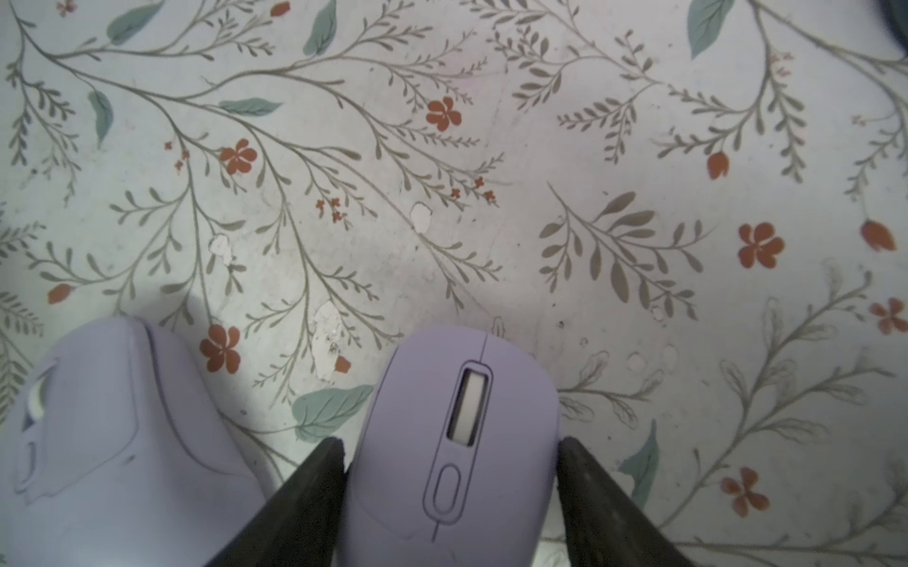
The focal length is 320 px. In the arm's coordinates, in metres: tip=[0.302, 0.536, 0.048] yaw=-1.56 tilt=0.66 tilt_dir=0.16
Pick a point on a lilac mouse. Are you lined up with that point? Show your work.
Lilac mouse: at (423, 417)
Spot straight below the gripper: (451, 459)
Error right in the picture ≈ -0.006 m
Error up in the picture ≈ 0.015 m
Picture right, in the arm's axes = (cos(yaw), sin(yaw)) = (cos(-1.56), sin(-1.56)) = (0.011, -1.000)
Picture up, in the arm's axes = (-sin(yaw), cos(yaw)) = (1.000, 0.011)
Move = error right * picture right + error up * picture up = -0.006 * (0.011, -1.000) + 0.015 * (1.000, 0.011) = (0.015, 0.006) m
New position = tip + move = (0.302, 0.536) + (0.015, 0.006) = (0.317, 0.542) m
Distance to move = sqrt(0.015^2 + 0.006^2) = 0.016 m
Lined up (within 0.02 m)? 0.016 < 0.02, so yes
